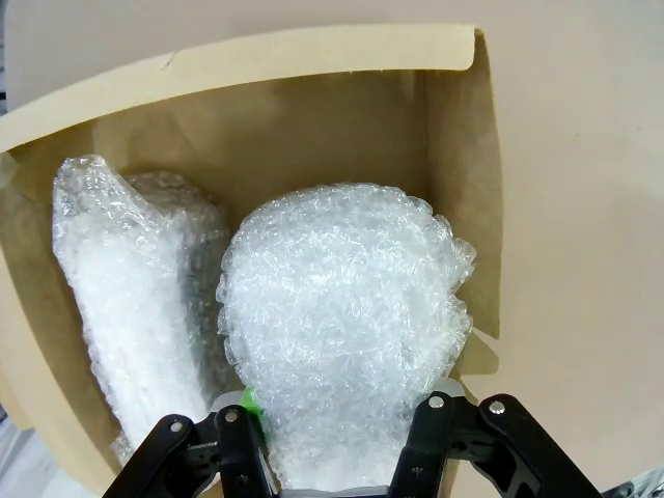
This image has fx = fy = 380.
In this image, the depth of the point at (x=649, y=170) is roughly 18 cm.
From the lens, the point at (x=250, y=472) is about 8 cm away.
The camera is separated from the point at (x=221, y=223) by 18 cm.
